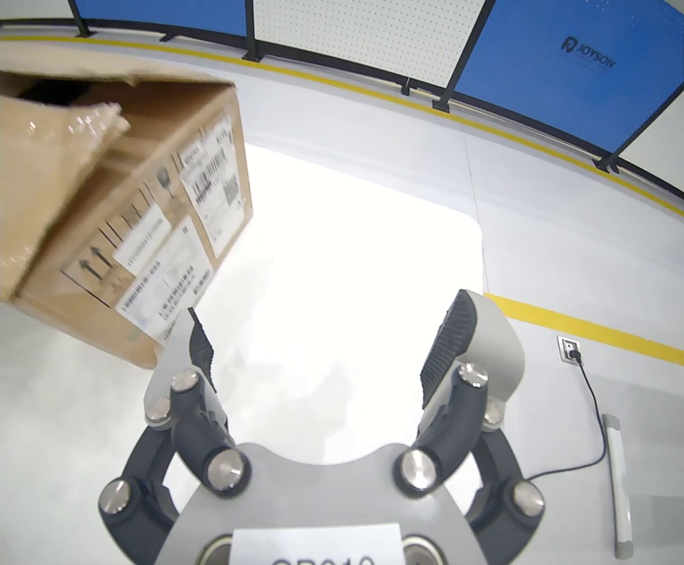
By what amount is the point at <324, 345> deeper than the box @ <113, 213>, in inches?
5 in.
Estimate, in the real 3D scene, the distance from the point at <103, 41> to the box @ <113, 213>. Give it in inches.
118 in.
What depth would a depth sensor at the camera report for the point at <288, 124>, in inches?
60 in.
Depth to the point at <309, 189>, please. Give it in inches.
16 in.
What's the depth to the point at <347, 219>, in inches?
15 in.
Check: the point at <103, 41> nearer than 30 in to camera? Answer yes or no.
No.
